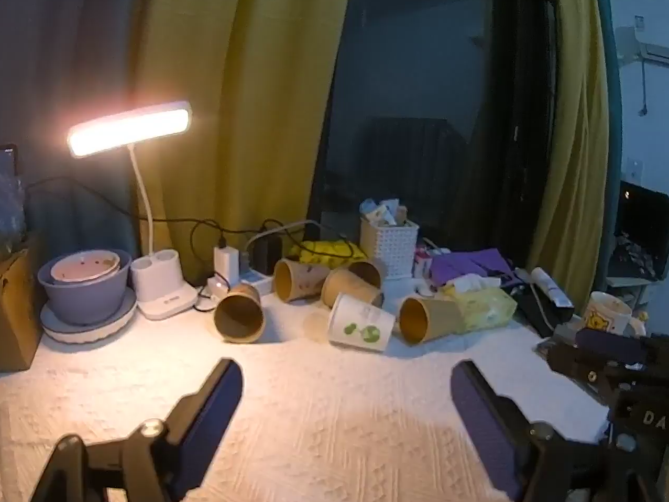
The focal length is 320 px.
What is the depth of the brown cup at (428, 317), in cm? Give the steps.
True size: about 6.4 cm
Endpoints: (423, 297), (434, 340)
Apparent size = sqrt((434 - 423)^2 + (340 - 297)^2) = 44 px
Distance = focal length * true size / apparent size = 320 * 6.4 / 44 = 46.5 cm
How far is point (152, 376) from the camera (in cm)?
32.7
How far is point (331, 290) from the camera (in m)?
0.503
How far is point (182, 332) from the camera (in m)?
0.422
